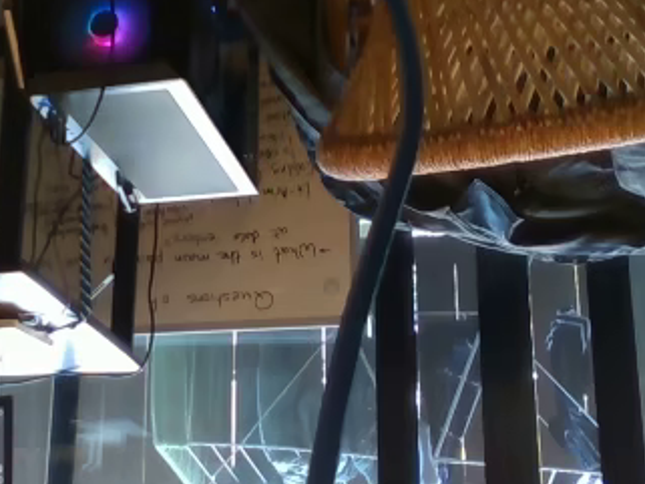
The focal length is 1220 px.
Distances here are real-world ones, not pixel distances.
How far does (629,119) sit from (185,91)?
606mm

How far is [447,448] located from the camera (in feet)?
8.764

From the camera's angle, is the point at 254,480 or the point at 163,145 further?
the point at 254,480

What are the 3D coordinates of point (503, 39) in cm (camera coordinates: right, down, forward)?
(19.4, -21.8, 135.0)

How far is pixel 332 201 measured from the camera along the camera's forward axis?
7.532ft

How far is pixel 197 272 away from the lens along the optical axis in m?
2.286

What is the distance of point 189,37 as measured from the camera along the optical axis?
1.636 metres

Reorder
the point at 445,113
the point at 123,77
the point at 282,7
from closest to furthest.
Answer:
the point at 445,113, the point at 123,77, the point at 282,7

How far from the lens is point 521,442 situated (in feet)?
8.358

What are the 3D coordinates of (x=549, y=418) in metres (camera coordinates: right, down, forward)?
(0.488, 0.382, 2.671)

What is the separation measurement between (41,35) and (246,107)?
45.5 cm

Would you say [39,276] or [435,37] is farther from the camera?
[39,276]

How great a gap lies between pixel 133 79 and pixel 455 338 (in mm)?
1310

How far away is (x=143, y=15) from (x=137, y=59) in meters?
0.061

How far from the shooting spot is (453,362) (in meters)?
2.716

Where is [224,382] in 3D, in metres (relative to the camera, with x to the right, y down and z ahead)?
(-0.210, 0.300, 2.591)

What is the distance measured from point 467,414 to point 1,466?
1.159m

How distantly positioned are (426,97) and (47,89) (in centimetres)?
55.9

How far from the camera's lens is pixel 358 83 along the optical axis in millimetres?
1476

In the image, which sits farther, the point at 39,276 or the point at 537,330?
the point at 537,330

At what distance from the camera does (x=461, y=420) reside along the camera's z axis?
2.680m

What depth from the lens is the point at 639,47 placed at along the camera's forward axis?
132.5 cm

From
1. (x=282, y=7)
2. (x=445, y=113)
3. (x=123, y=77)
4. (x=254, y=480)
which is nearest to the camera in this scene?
(x=445, y=113)
